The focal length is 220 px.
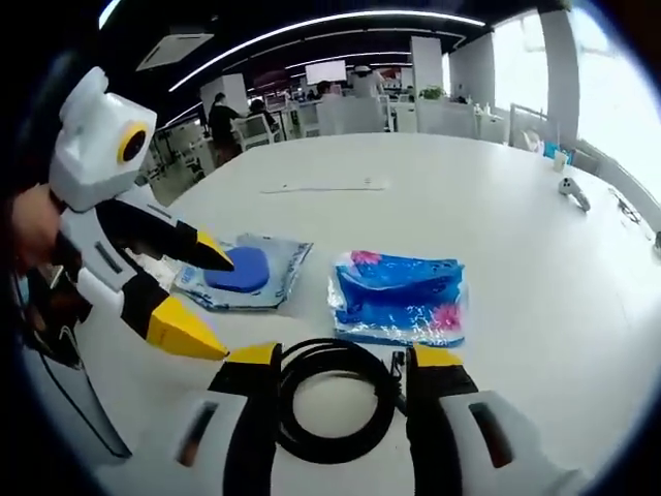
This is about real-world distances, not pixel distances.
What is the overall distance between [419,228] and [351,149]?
19.25 inches

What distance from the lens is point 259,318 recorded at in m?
0.225

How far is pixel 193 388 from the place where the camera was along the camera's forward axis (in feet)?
0.522

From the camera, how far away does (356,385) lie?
160mm

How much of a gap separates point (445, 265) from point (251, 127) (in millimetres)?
3053

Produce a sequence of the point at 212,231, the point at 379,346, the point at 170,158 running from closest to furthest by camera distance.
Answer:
1. the point at 379,346
2. the point at 212,231
3. the point at 170,158

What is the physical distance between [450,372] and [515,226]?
0.347 m

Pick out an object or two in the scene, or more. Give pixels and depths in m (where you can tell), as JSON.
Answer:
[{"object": "pouch", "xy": [243, 274], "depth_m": 0.268}, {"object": "cable", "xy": [333, 398]}, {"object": "packet", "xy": [401, 298], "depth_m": 0.204}]

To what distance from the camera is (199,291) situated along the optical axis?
256 millimetres

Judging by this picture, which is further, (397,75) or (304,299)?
(397,75)

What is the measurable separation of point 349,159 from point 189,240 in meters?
0.530

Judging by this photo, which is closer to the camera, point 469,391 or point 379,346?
point 469,391

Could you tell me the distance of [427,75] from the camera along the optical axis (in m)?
3.431

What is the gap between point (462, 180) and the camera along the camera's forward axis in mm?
424

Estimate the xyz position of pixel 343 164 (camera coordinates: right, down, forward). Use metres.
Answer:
(0.011, -0.234, 0.556)

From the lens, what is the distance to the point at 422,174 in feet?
1.514

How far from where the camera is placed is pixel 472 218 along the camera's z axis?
0.312 meters

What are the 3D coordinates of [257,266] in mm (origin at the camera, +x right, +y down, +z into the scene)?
(-109, 19, 276)
